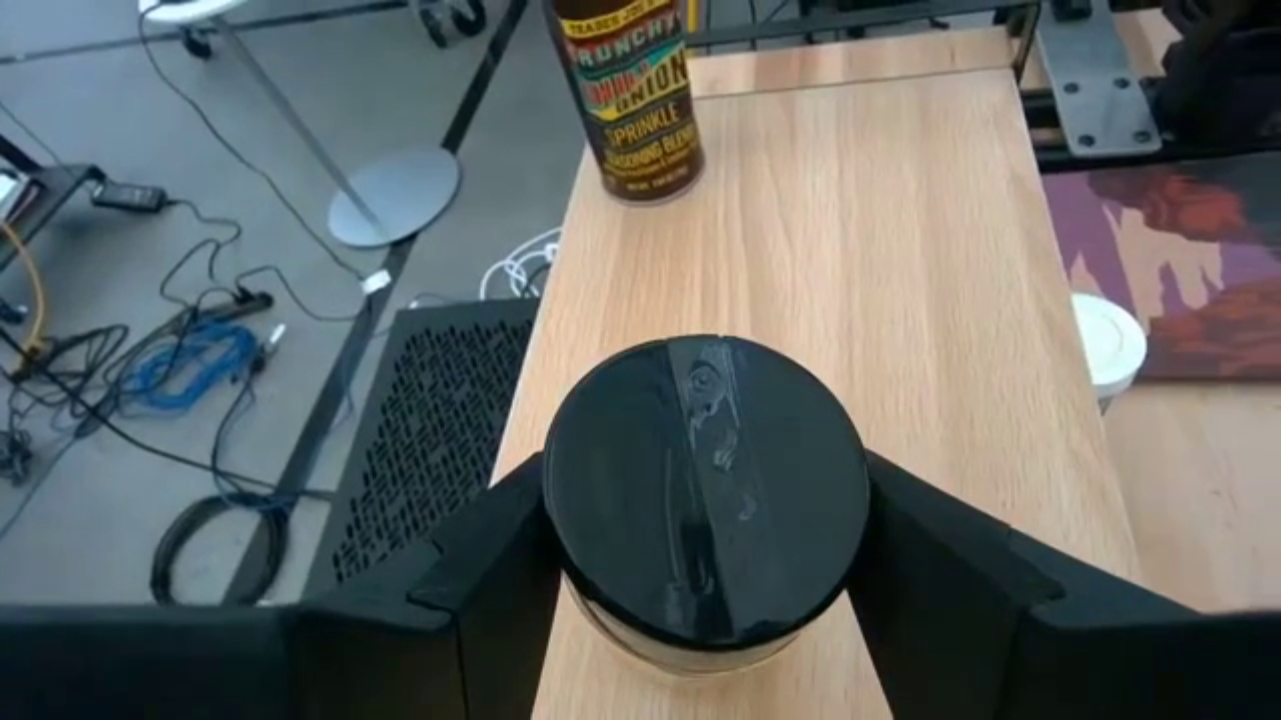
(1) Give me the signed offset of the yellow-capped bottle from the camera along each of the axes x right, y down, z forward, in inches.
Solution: -0.2, -4.0, 9.8
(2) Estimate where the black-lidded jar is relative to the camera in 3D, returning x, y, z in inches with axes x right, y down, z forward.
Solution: 0.3, 0.7, 3.4
